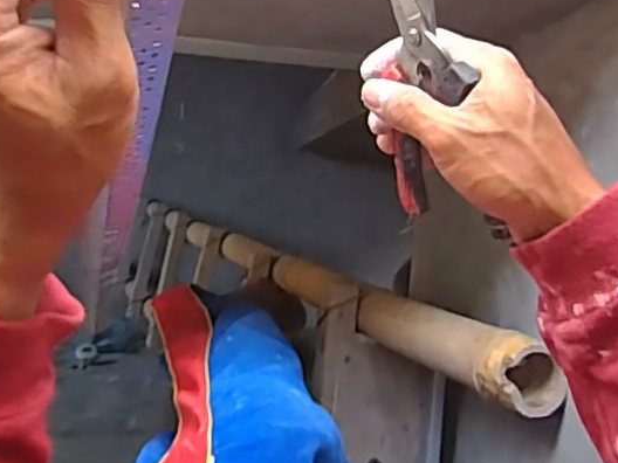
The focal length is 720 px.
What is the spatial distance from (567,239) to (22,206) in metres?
0.224

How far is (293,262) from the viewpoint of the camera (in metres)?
1.360

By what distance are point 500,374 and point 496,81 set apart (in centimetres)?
39.2

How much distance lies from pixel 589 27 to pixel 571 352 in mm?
415

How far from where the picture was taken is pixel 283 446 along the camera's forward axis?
0.536 meters

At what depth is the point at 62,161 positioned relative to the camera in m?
0.237

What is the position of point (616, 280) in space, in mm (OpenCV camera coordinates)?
(134, 20, 318)

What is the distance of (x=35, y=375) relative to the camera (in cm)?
30.3

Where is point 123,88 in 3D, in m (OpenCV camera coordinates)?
(-0.060, -0.047, 0.231)

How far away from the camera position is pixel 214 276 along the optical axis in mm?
1847

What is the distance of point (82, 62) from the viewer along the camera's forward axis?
22.5 centimetres

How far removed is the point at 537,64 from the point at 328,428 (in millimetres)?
447

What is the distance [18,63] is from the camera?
0.214m

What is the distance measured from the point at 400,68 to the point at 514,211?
105mm

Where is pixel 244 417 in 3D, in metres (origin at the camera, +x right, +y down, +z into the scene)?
(-0.049, 0.138, 0.586)

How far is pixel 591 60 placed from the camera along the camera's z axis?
63.4cm

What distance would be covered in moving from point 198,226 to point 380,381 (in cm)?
136.5

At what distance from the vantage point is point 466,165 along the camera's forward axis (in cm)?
32.9
